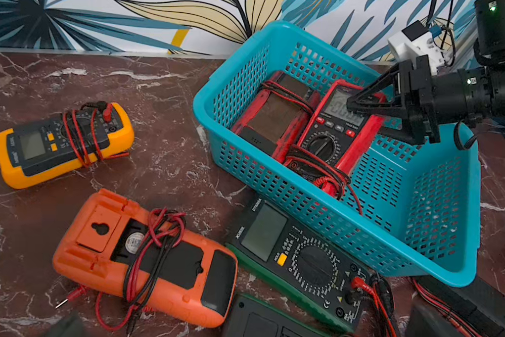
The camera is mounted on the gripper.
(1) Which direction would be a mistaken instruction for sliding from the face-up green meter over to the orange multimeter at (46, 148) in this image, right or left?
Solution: right
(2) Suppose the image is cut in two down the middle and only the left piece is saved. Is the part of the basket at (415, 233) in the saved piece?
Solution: no
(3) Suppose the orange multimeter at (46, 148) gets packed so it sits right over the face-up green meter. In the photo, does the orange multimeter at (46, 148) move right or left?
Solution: right
